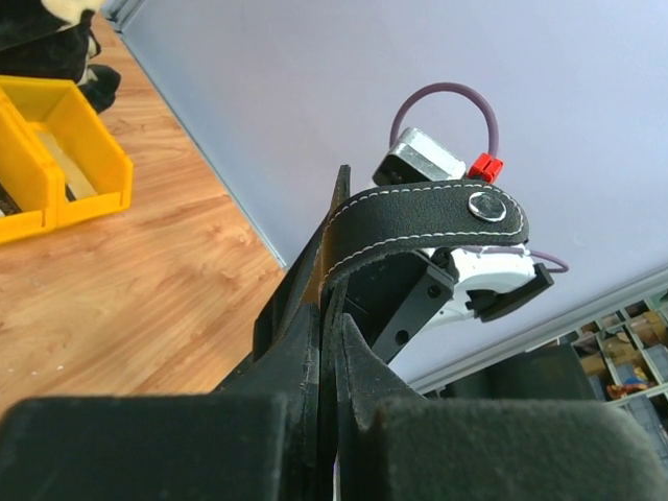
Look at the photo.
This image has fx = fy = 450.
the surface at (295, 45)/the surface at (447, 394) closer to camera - the surface at (295, 45)
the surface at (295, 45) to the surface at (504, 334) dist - 70.1cm
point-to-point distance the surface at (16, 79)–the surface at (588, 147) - 84.3cm
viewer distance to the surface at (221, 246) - 80.5cm
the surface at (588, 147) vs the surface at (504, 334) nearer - the surface at (588, 147)
